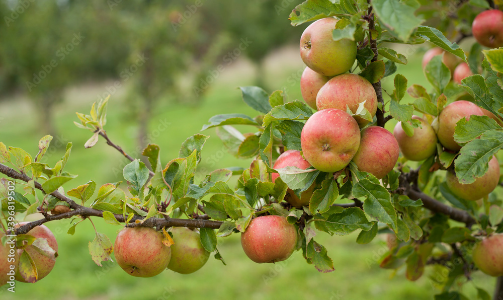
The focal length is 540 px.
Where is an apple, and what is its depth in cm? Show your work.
Location: (330, 139)
Edges: (320, 170), (340, 109)
Span in pixels = √((340 - 320)² + (170 - 109)²) = 64 px
Actual span ≈ 6.6 cm
Distance = focal length × actual span / span in pixels = 540 × 6.6 / 64 = 55.7 cm
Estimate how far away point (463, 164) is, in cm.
59.1
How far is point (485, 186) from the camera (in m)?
0.685
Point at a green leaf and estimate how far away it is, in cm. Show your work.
Location: (229, 121)
Edges: (202, 126), (259, 124)
Span in pixels = √((259 - 202)² + (126 - 124)²) = 57 px
Actual span ≈ 7.2 cm
Distance = focal length × actual span / span in pixels = 540 × 7.2 / 57 = 68.2 cm
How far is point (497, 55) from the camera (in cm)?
58.9
